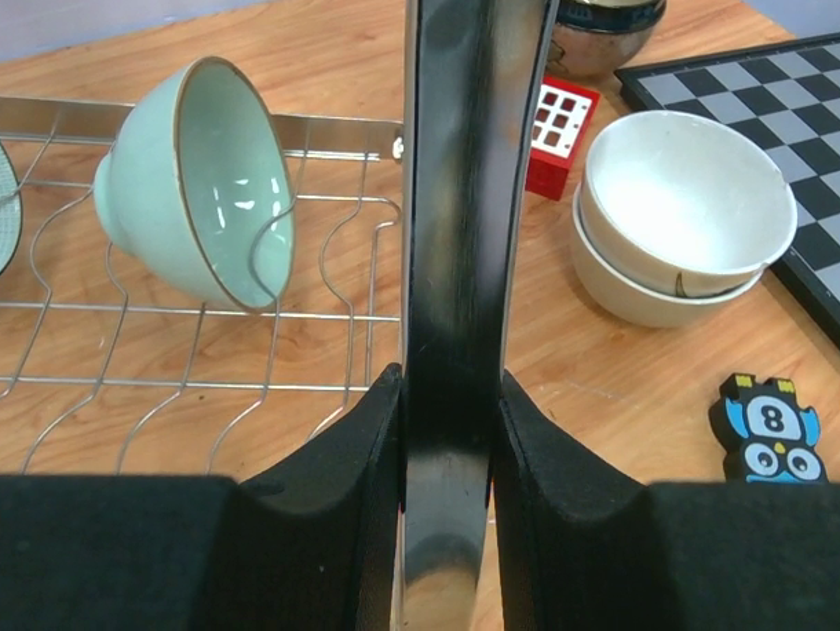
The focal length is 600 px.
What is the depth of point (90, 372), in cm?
32.4
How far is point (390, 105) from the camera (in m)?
0.476
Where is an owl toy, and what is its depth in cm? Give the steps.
Position in the image: (764, 427)
Edge pixels: (712, 428), (820, 428)
Span in pixels = 820 − 712 = 108 px
Real span ≈ 5.7 cm
Distance from the camera = focal length × real span / span in pixels = 600 × 5.7 / 108 = 31.7 cm
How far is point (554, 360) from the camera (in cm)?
35.5
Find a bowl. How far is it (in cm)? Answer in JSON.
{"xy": [687, 204], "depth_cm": 36.1}
